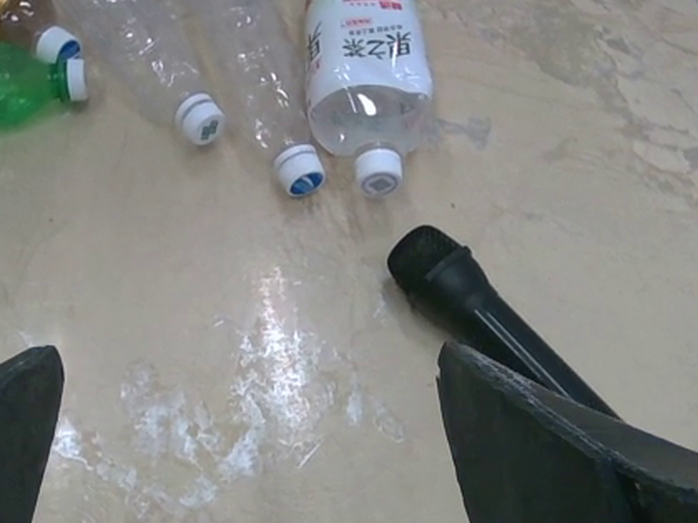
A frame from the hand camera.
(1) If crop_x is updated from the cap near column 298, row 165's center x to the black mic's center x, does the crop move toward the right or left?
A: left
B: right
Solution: B: right
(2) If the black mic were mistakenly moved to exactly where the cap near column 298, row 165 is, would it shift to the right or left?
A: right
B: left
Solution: B: left
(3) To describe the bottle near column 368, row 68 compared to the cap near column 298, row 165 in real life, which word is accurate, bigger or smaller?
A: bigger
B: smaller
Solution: A: bigger
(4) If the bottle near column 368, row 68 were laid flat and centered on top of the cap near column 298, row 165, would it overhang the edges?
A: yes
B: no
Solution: A: yes
